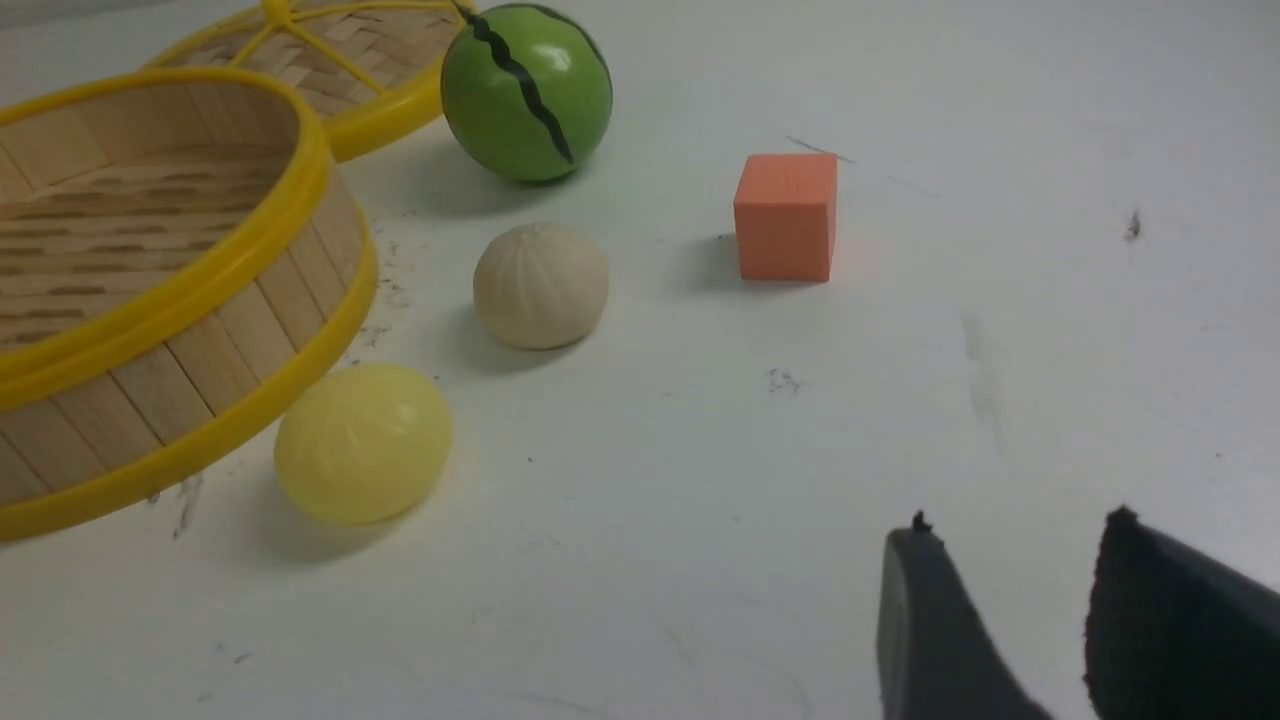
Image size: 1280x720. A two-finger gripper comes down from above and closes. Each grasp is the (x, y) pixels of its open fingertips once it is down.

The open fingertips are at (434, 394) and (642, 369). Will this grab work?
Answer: No

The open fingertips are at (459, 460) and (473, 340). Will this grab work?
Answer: No

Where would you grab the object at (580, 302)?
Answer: [[443, 325], [654, 287]]

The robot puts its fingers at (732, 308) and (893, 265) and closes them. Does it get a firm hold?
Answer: No

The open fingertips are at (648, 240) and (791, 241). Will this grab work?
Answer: No

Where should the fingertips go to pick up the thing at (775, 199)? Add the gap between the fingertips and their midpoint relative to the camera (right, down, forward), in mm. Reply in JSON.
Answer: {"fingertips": [[719, 237], [867, 238]], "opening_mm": 58, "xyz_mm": [52, -55, 358]}

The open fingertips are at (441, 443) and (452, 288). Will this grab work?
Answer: No

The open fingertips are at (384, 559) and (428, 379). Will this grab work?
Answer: Yes

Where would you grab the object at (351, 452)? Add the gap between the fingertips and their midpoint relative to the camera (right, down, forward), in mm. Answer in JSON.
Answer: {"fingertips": [[264, 527], [484, 407]], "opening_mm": 79, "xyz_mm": [-93, 30, 303]}

